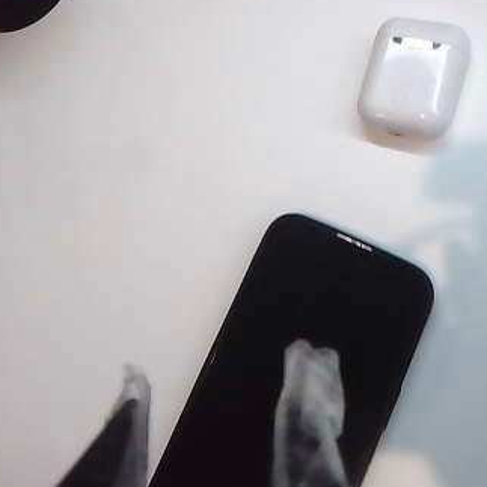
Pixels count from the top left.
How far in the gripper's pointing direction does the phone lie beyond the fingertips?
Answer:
6.4 in.
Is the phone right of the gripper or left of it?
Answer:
Right.
